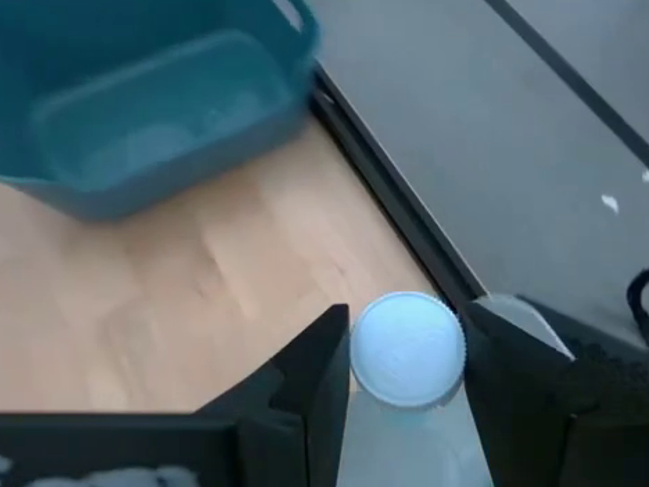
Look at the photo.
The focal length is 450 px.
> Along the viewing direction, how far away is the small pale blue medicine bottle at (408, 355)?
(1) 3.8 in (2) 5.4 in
1
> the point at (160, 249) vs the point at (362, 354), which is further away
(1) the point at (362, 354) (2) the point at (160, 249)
2
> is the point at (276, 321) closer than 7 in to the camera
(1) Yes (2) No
2
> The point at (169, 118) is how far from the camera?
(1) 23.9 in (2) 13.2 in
2
